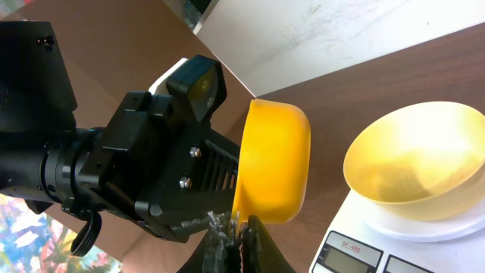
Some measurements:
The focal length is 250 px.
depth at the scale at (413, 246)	22 centimeters
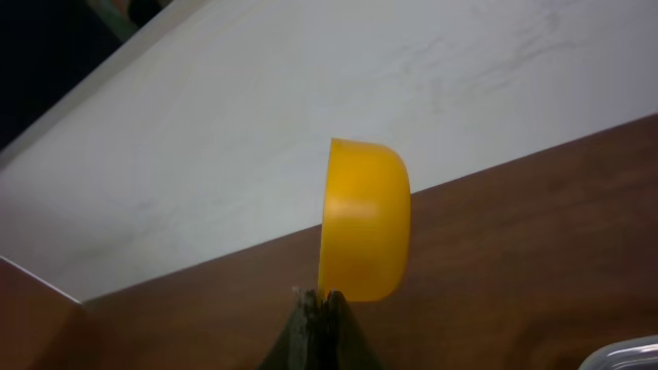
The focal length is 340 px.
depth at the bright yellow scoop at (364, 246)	11 centimeters
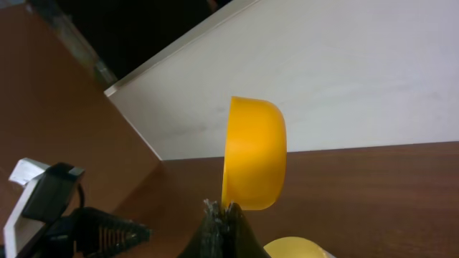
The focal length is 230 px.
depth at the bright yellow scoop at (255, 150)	11 centimeters
